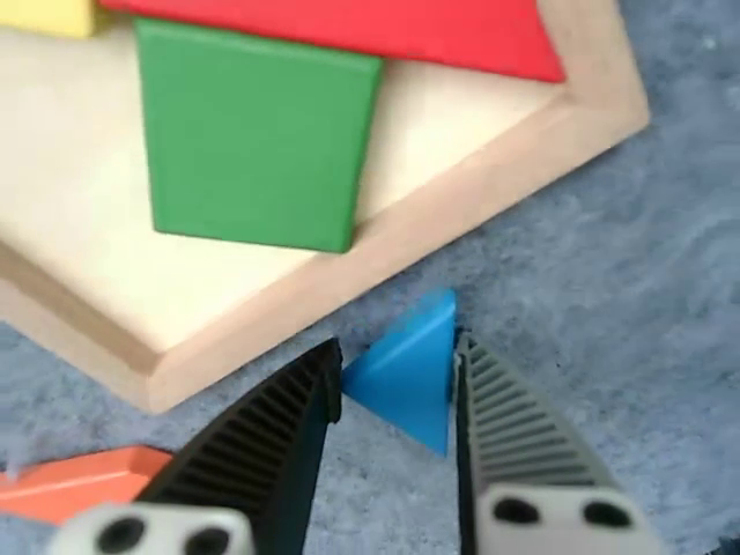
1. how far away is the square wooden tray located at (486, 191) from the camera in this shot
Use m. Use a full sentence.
From the viewpoint of this photo, the square wooden tray located at (486, 191) is 0.095 m away.
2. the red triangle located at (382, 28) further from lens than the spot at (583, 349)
No.
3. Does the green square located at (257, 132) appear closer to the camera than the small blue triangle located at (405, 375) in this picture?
Yes.
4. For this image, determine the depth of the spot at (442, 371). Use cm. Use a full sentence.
The distance between the lens and the spot at (442, 371) is 11.8 cm.
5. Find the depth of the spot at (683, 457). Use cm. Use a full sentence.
The spot at (683, 457) lies at roughly 15.8 cm from the camera.
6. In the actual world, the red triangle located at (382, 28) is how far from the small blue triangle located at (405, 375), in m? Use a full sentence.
From the red triangle located at (382, 28) to the small blue triangle located at (405, 375) it is 0.073 m.
